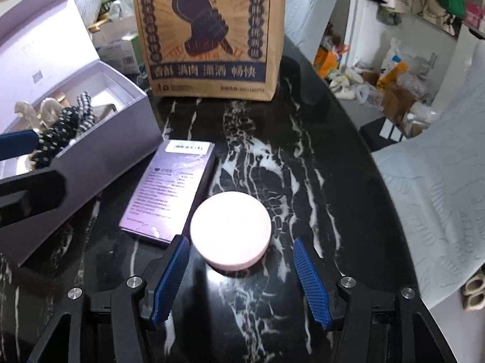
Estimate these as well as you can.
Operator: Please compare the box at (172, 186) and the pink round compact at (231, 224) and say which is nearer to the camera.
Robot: pink round compact
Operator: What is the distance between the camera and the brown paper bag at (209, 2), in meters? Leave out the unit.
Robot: 0.155
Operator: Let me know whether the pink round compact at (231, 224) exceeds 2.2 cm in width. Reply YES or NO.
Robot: YES
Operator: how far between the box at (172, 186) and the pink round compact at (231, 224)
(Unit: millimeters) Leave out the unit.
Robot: 57
